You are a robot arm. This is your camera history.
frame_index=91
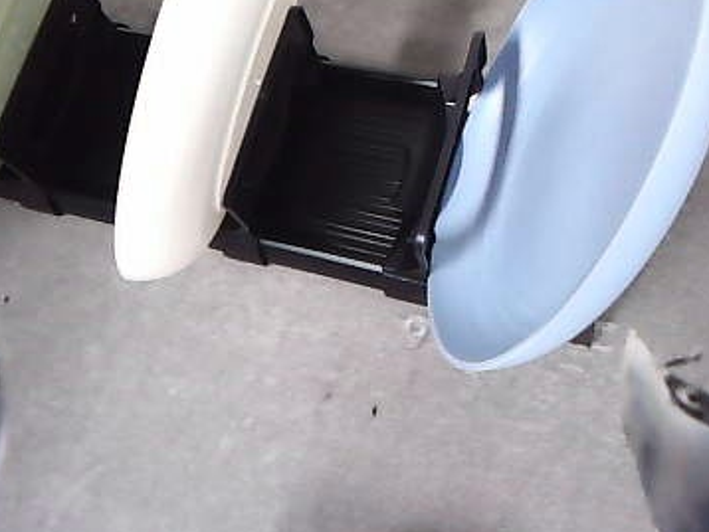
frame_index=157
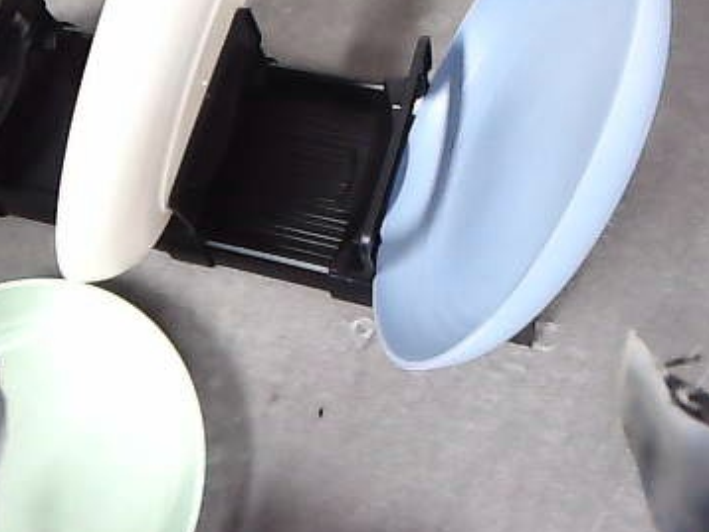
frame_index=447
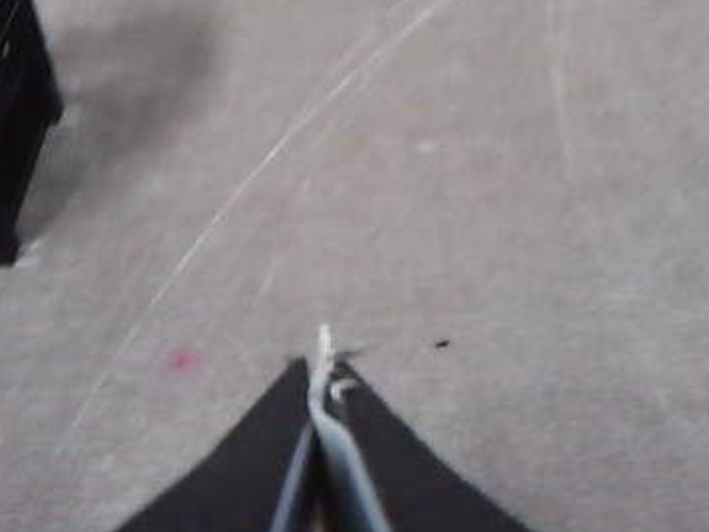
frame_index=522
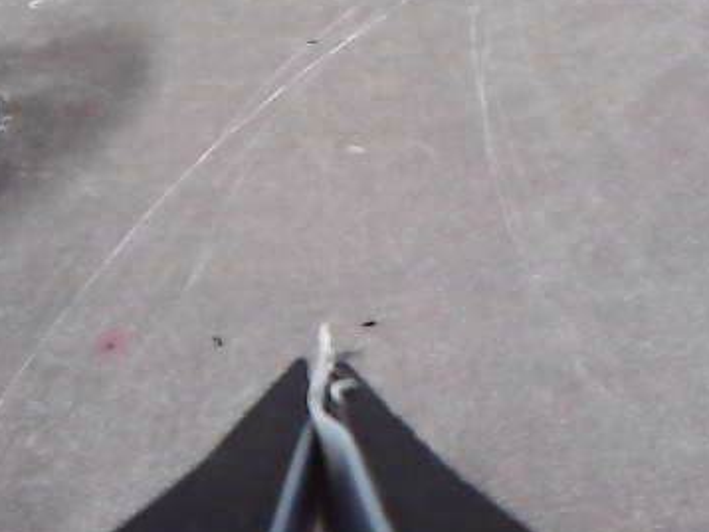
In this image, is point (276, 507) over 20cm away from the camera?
No.
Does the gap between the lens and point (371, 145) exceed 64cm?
No.
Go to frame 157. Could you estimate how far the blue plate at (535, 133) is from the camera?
36.0cm.
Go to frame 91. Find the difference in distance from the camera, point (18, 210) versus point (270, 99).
9.6cm.
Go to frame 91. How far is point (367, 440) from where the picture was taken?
42.4cm.
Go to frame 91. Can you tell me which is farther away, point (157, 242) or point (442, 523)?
Point (442, 523).
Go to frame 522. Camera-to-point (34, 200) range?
37.7cm.
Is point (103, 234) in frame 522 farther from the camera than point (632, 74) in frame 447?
No.
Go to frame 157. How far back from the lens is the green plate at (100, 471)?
43.5cm.
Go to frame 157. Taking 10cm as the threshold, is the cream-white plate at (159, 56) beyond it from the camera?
Yes.
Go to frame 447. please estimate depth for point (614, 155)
39.0cm.
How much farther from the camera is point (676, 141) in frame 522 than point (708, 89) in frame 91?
15.6cm.
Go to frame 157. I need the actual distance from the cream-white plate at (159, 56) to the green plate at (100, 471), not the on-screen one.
22.8cm.
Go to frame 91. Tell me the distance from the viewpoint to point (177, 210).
32.2cm.
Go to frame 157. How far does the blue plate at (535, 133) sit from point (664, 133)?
11.2cm.
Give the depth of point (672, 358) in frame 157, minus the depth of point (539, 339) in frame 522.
10.2cm.
